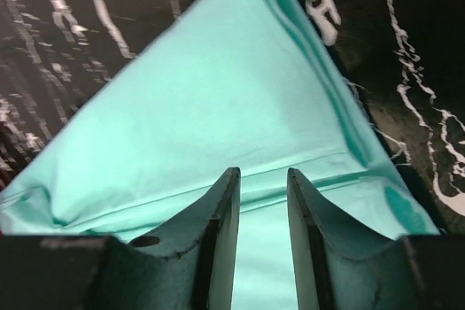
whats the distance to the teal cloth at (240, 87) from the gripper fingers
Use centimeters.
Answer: Close to 6.7 centimeters.
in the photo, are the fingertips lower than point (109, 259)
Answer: No.
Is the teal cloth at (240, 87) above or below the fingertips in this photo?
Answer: The teal cloth at (240, 87) appears above the fingertips in the photo.
